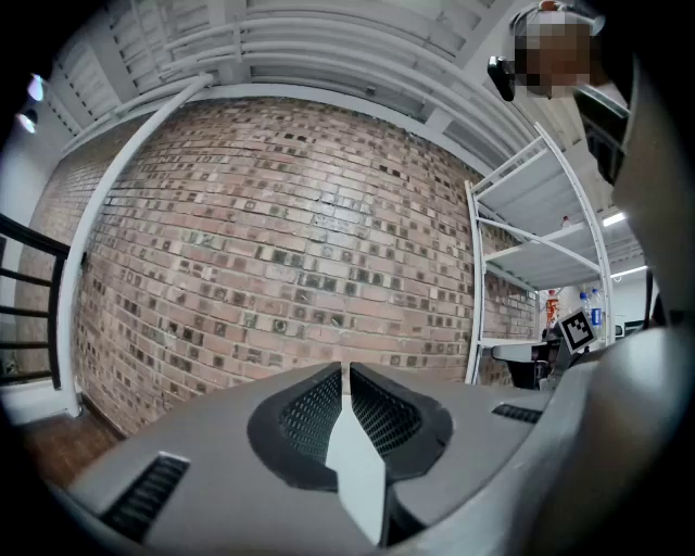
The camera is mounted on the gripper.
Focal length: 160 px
### Say how far the spot at (x=483, y=220) is from the spot at (x=390, y=222).
(A) 87.7 centimeters
(B) 137.8 centimeters
(C) 55.8 centimeters
(D) 35.5 centimeters
(C) 55.8 centimeters

### Please identify which of the spot at (x=445, y=228) and the spot at (x=290, y=154) is nearest the camera.
(A) the spot at (x=290, y=154)
(B) the spot at (x=445, y=228)
(A) the spot at (x=290, y=154)

### From this vantage point, how far off is the spot at (x=428, y=311)?
(A) 67.7 centimeters
(B) 41.3 centimeters
(A) 67.7 centimeters

### depth from camera for the spot at (x=291, y=305)
(A) 56.1 centimeters
(B) 109.5 centimeters
(A) 56.1 centimeters

### Need the farther of the spot at (x=291, y=293) and the spot at (x=483, y=220) from the camera.
(A) the spot at (x=291, y=293)
(B) the spot at (x=483, y=220)
(B) the spot at (x=483, y=220)

### If I'm looking through this camera, how far away is the spot at (x=390, y=222)?
(A) 40.9 centimeters
(B) 72.0 centimeters
(B) 72.0 centimeters

### In the actual world, the spot at (x=445, y=228) is how far from the spot at (x=291, y=305)?
(A) 47.3 centimeters
(B) 85.1 centimeters
(B) 85.1 centimeters

